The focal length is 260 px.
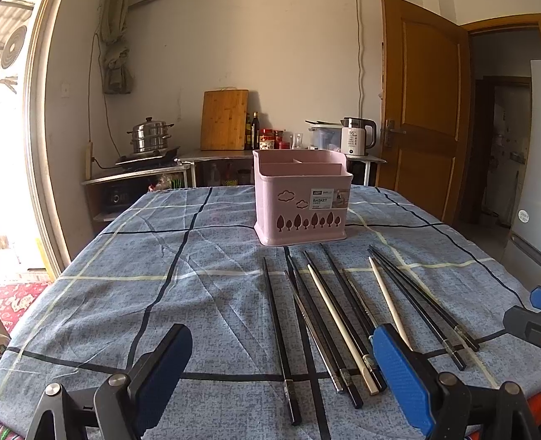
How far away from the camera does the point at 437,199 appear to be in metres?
1.618

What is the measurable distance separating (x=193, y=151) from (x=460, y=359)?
1.791 m

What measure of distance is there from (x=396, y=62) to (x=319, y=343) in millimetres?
1724

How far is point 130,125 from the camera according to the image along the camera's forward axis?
5.325ft

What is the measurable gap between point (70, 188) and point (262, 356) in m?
1.547

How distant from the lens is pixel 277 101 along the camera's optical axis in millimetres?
1677

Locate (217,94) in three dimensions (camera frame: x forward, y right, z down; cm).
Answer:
(160.5, -37.5, -88.4)

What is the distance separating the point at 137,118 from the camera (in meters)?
1.618

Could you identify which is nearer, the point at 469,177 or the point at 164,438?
the point at 164,438

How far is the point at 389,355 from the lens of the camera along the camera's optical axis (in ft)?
0.271

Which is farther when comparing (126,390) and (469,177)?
(469,177)

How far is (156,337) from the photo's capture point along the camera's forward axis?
8.26 inches

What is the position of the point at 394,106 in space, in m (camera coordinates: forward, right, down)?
(1.374, 0.764, -0.750)

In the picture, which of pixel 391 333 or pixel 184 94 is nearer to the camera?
pixel 391 333

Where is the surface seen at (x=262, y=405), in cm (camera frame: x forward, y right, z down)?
(15.0, -0.8, 13.4)

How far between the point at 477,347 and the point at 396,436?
0.457 feet

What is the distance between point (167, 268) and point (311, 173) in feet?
0.880

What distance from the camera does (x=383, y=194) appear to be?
69.4cm

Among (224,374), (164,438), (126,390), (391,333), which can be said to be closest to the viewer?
(126,390)

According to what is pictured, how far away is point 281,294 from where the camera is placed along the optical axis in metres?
0.281

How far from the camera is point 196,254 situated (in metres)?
0.365

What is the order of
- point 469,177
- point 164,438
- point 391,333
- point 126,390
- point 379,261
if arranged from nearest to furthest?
point 126,390
point 391,333
point 164,438
point 379,261
point 469,177

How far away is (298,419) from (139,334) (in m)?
0.171
